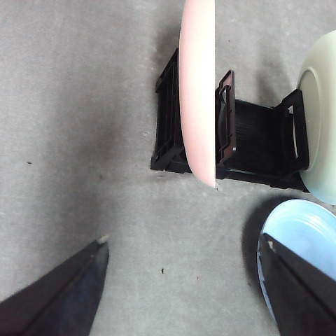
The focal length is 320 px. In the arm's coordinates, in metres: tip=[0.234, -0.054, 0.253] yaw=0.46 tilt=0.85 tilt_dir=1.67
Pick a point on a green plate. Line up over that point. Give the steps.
Green plate: at (333, 113)
Where the gripper would land: (99, 285)
Error right in the image ≈ 0.178 m
Error up in the image ≈ 0.147 m
Image right, in the arm's axes = (cos(yaw), sin(yaw)) = (cos(0.46), sin(0.46)) = (0.896, 0.444)
Image up, in the arm's axes = (-sin(yaw), cos(yaw)) = (-0.444, 0.896)
Move = error right × image right + error up × image up = 0.178 × (0.896, 0.444) + 0.147 × (-0.444, 0.896) = (0.094, 0.211) m
Goal = tip + move = (0.234, -0.054) + (0.094, 0.211) = (0.328, 0.157) m
Distance to move = √(0.094² + 0.211²) = 0.231 m
Already lined up (within 0.02 m)? 0.231 ≥ 0.02, so no
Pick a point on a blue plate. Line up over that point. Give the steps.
Blue plate: at (319, 245)
Where the gripper would land: (99, 285)
Error right in the image ≈ 0.289 m
Error up in the image ≈ 0.059 m
Image right, in the arm's axes = (cos(yaw), sin(yaw)) = (cos(0.46), sin(0.46)) = (0.896, 0.444)
Image up, in the arm's axes = (-sin(yaw), cos(yaw)) = (-0.444, 0.896)
Move = error right × image right + error up × image up = 0.289 × (0.896, 0.444) + 0.059 × (-0.444, 0.896) = (0.233, 0.181) m
Goal = tip + move = (0.234, -0.054) + (0.233, 0.181) = (0.467, 0.127) m
Distance to move = √(0.233² + 0.181²) = 0.295 m
Already lined up (within 0.02 m)? 0.295 ≥ 0.02, so no
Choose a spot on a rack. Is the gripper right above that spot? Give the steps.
Rack: at (256, 140)
Where the gripper would land: (99, 285)
Error right in the image ≈ 0.191 m
Error up in the image ≈ 0.194 m
Image right, in the arm's axes = (cos(yaw), sin(yaw)) = (cos(0.46), sin(0.46)) = (0.896, 0.444)
Image up, in the arm's axes = (-sin(yaw), cos(yaw)) = (-0.444, 0.896)
Move = error right × image right + error up × image up = 0.191 × (0.896, 0.444) + 0.194 × (-0.444, 0.896) = (0.085, 0.259) m
Goal = tip + move = (0.234, -0.054) + (0.085, 0.259) = (0.319, 0.205) m
Distance to move = √(0.085² + 0.259²) = 0.273 m
Lined up (within 0.02 m)? 0.273 ≥ 0.02, so no
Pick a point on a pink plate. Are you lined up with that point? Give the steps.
Pink plate: at (196, 92)
Where the gripper would land: (99, 285)
Error right in the image ≈ 0.034 m
Error up in the image ≈ 0.127 m
Image right, in the arm's axes = (cos(yaw), sin(yaw)) = (cos(0.46), sin(0.46)) = (0.896, 0.444)
Image up, in the arm's axes = (-sin(yaw), cos(yaw)) = (-0.444, 0.896)
Move = error right × image right + error up × image up = 0.034 × (0.896, 0.444) + 0.127 × (-0.444, 0.896) = (-0.026, 0.129) m
Goal = tip + move = (0.234, -0.054) + (-0.026, 0.129) = (0.208, 0.075) m
Distance to move = √((-0.026)² + 0.129²) = 0.132 m
Lined up (within 0.02 m)? 0.132 ≥ 0.02, so no
